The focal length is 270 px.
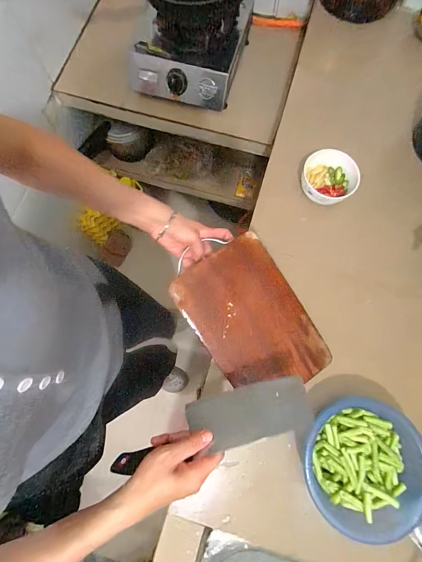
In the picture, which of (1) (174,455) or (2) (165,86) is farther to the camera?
(2) (165,86)

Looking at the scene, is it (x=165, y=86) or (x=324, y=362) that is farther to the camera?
(x=165, y=86)

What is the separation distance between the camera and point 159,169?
113.8 cm

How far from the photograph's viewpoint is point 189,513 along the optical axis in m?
0.452

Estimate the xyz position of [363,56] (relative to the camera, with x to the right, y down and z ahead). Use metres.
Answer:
(0.411, -0.607, 0.735)

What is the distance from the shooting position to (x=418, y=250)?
58.5cm

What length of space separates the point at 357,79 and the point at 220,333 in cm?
82.7

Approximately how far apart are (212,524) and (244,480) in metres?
0.083

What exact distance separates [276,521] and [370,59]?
1.092 meters

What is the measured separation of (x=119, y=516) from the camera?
11.89 inches

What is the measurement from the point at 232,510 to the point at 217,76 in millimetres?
987

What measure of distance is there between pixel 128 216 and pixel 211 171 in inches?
30.61

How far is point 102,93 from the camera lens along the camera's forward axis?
835 mm

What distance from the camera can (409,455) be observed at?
44.5cm

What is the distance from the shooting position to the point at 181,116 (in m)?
0.853

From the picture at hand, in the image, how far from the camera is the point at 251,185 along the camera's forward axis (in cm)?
108.4

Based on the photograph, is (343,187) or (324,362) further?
(343,187)

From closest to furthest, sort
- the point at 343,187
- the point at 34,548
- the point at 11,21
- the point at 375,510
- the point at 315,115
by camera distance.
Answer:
1. the point at 34,548
2. the point at 375,510
3. the point at 343,187
4. the point at 11,21
5. the point at 315,115

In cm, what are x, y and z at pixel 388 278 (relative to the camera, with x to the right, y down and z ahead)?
(41.6, -0.6, 63.8)

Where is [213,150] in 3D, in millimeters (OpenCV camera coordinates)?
(9, -512, 1068)

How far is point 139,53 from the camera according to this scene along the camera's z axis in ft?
2.400

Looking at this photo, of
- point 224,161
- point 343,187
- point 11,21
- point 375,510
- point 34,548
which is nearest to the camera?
point 34,548
